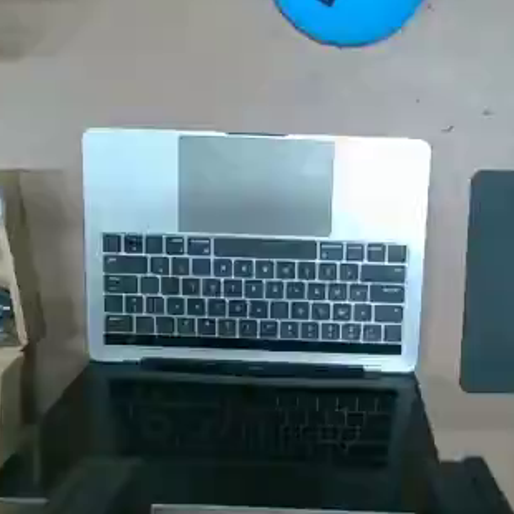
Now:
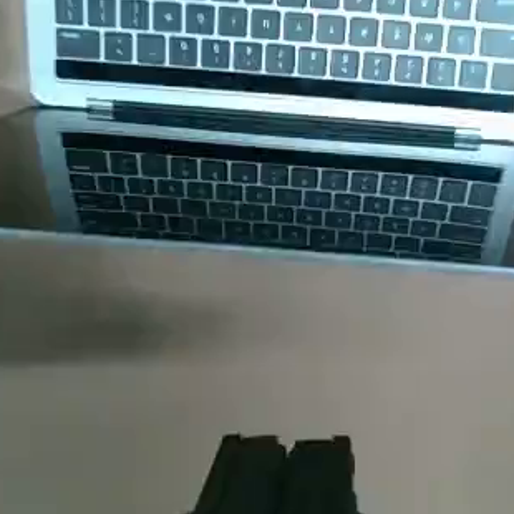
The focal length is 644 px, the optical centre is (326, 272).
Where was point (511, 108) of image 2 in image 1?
[399, 352]
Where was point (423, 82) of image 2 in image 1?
[340, 338]
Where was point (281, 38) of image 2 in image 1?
[247, 316]
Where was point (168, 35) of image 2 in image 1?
[176, 317]
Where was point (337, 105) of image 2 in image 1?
[286, 355]
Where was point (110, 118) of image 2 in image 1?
[139, 368]
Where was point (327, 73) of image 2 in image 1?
[278, 336]
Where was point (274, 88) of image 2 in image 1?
[244, 346]
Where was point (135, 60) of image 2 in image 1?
[155, 332]
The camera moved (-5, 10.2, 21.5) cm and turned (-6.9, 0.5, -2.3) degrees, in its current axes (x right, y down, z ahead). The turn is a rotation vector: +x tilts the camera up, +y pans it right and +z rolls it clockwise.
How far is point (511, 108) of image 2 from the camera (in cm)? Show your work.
Match in image 1: (399, 352)
Lens distortion: small
With the camera's turn undone = (399, 352) rotated by (6.9, -0.5, 2.3) degrees = (391, 277)
Parallax in y = 277 - 108 = 169 px
Pixels from centre = 277 - 272 = 5 px
Depth = (focal length · move down - pixels from centre · move ahead) / parallax = (644 · 10.2 - 5 · 21.5) / 169 = (6568.8 - 107.5) / 169 = 6461.3 / 169 = 38.2 cm
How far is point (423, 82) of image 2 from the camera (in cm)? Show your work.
Match in image 1: (340, 338)
Lens distortion: small
With the camera's turn undone = (340, 338) rotated by (6.9, -0.5, 2.3) degrees = (333, 261)
Parallax in y = 261 - 82 = 179 px
Pixels from centre = 261 - 272 = -11 px
Depth = (focal length · move down - pixels from centre · move ahead) / parallax = (644 · 10.2 - (-11) · 21.5) / 179 = (6568.8 - (-236.5)) / 179 = 6805.3 / 179 = 38.0 cm
